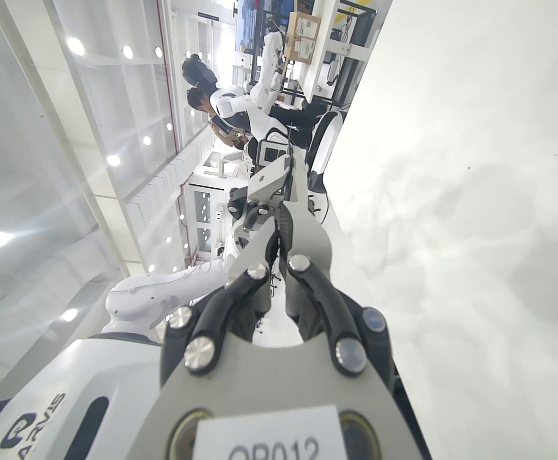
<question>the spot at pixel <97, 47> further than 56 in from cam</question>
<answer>yep</answer>
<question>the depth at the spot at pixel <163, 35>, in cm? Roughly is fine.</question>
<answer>411 cm</answer>
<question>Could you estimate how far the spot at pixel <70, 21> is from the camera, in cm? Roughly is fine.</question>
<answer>261 cm</answer>
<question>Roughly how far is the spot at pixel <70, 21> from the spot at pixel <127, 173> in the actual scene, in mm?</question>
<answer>2426 mm</answer>
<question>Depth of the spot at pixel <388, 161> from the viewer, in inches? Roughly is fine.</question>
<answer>11 in</answer>
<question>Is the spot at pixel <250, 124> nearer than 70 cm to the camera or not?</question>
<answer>nope</answer>
